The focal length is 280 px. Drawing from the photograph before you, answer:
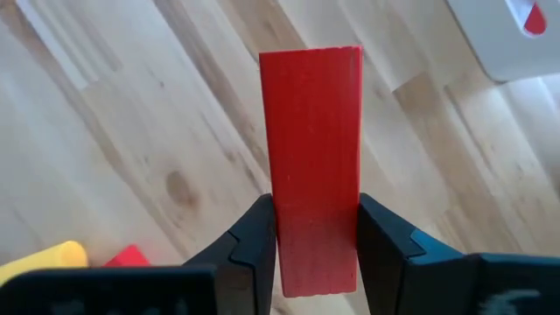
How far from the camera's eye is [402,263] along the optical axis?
6.4 cm

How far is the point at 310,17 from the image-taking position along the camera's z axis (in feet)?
0.79

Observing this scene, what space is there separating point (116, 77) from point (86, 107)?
0.03 metres

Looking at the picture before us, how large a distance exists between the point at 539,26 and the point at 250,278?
25.4 centimetres

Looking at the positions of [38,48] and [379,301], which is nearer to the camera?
[379,301]

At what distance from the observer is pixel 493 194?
263 mm

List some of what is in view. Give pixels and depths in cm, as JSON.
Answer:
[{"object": "red bar", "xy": [312, 166], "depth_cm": 8.8}]

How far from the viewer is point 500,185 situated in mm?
264

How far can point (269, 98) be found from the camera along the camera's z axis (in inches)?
3.20

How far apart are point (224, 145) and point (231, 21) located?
0.10 m

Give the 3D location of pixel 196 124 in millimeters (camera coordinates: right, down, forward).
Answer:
(-73, -28, 232)

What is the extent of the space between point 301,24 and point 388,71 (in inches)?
3.42

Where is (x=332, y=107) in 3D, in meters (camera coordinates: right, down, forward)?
(0.014, -0.015, 0.082)

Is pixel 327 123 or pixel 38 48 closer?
pixel 327 123

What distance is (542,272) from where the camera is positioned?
0.04 meters

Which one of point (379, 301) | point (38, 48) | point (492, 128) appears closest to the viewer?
point (379, 301)

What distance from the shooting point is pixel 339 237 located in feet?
0.31

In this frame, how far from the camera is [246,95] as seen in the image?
237 millimetres
